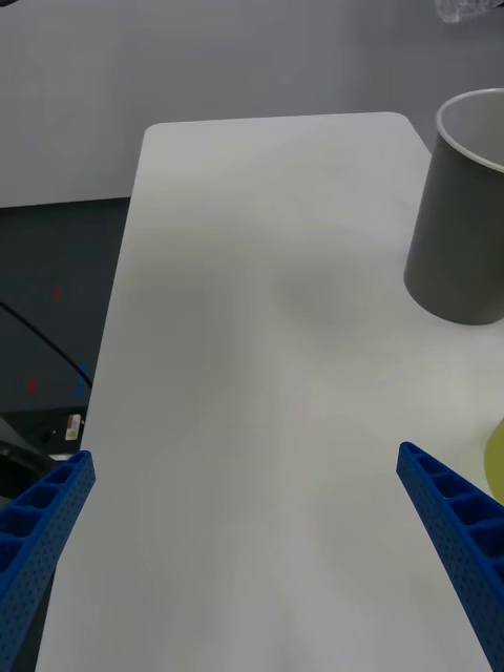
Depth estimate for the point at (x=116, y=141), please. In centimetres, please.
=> 173.1 centimetres.
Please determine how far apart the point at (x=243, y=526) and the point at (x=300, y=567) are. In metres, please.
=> 0.062 metres.
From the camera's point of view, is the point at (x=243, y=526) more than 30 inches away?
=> No.
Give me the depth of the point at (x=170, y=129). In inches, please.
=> 33.9 inches.
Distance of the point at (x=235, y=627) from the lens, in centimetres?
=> 33.6 centimetres.
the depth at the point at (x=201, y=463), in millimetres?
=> 417 millimetres.
